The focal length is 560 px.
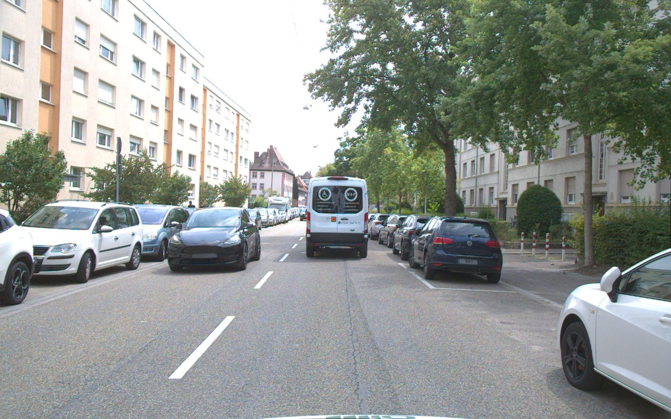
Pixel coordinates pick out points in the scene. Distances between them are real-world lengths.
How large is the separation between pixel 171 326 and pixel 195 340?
0.88 metres

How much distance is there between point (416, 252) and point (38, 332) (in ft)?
33.4

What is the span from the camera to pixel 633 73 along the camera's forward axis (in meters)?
13.0

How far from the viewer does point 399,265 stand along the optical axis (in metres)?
16.3

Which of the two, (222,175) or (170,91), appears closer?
(170,91)

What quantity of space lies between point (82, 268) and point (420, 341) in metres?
7.98

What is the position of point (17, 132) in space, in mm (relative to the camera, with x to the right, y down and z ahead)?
(-15775, -3445, 27506)

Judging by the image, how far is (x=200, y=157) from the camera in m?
58.0

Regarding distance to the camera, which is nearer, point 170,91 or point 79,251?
point 79,251

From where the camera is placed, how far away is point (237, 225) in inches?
664

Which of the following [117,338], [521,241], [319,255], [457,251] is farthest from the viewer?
[521,241]

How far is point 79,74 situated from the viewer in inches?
1321

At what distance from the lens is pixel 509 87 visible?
16969 millimetres

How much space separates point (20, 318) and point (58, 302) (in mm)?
1390

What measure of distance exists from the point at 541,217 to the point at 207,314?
22.3 metres

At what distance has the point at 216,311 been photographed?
8683 mm

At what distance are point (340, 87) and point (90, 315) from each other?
24.6 metres

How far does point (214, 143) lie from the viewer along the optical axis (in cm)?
7309

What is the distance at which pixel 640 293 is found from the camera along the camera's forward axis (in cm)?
460

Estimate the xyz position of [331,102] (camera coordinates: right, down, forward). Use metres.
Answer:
(-0.61, -6.20, 35.38)

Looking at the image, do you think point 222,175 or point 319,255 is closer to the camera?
point 319,255

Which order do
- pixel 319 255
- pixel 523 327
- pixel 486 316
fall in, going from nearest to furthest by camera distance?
pixel 523 327 < pixel 486 316 < pixel 319 255

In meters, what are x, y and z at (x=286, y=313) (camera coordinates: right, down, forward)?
(-0.82, 1.54, 8.49)
